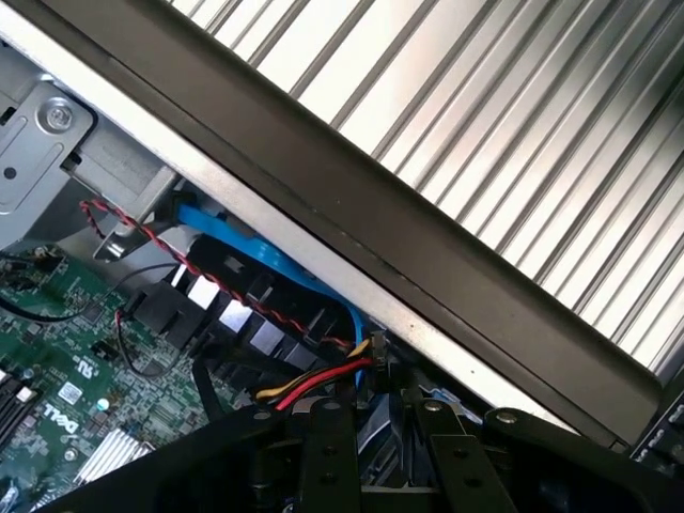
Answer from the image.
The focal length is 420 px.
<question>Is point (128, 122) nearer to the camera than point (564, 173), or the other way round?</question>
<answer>point (128, 122)</answer>
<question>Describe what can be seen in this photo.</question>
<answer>A black gripper reaches in from the bottom, over the inside of an open computer case with a circuit board and several wires. The metal edge of the case runs diagonally across the view. Beyond it is a shiny ridged surface with a dark border.</answer>
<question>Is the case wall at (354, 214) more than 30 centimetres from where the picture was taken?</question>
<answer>no</answer>
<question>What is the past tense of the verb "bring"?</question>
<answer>The past tense of "bring" is "brought".</answer>
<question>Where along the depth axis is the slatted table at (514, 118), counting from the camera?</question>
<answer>33.2 centimetres</answer>
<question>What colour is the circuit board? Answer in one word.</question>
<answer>Green</answer>
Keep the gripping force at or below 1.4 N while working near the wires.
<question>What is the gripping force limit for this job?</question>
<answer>1.4 N</answer>
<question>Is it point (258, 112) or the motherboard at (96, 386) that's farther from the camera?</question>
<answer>the motherboard at (96, 386)</answer>
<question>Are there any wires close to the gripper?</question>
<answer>Yes, there are</answer>
